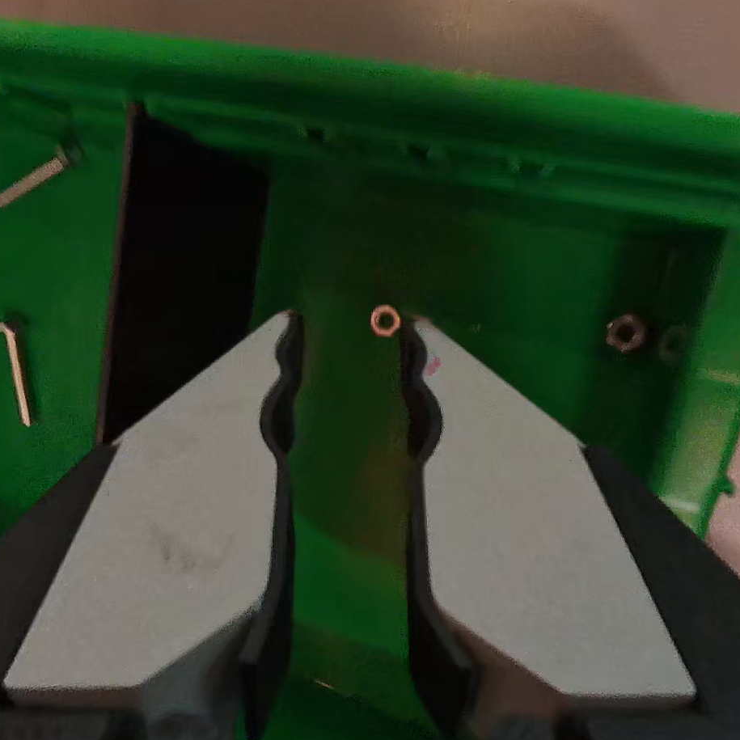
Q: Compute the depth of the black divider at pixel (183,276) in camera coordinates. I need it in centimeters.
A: 18.8
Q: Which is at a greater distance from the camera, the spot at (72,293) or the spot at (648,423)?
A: spot at (72,293)
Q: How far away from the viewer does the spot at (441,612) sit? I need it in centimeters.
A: 7.1
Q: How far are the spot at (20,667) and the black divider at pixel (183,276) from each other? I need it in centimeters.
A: 13.8
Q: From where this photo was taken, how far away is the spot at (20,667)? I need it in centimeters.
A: 6.4
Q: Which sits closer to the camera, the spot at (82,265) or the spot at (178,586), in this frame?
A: spot at (178,586)
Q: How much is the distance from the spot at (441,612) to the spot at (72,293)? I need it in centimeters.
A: 23.4
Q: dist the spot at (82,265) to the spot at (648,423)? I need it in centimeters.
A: 21.2
